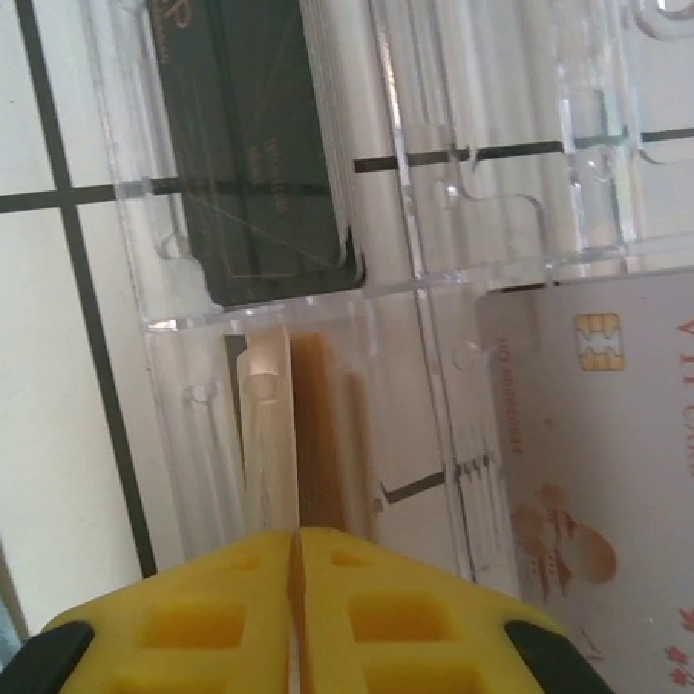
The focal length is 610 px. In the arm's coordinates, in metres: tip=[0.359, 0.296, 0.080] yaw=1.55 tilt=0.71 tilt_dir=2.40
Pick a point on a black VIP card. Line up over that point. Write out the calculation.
Black VIP card: at (270, 239)
Spot straight below the gripper: (165, 489)
Error right in the picture ≈ 0.028 m
Error up in the picture ≈ 0.065 m
Picture right, in the arm's axes = (cos(yaw), sin(yaw)) = (cos(1.55), sin(1.55)) = (0.021, 1.000)
Picture up, in the arm's axes = (-sin(yaw), cos(yaw)) = (-1.000, 0.021)
Move = error right × picture right + error up × picture up = 0.028 × (0.021, 1.000) + 0.065 × (-1.000, 0.021) = (-0.064, 0.029) m
Goal = tip + move = (0.359, 0.296) + (-0.064, 0.029) = (0.295, 0.325) m
Distance to move = √((-0.064)² + 0.029²) = 0.070 m
Already lined up (within 0.02 m)? 0.070 ≥ 0.02, so no
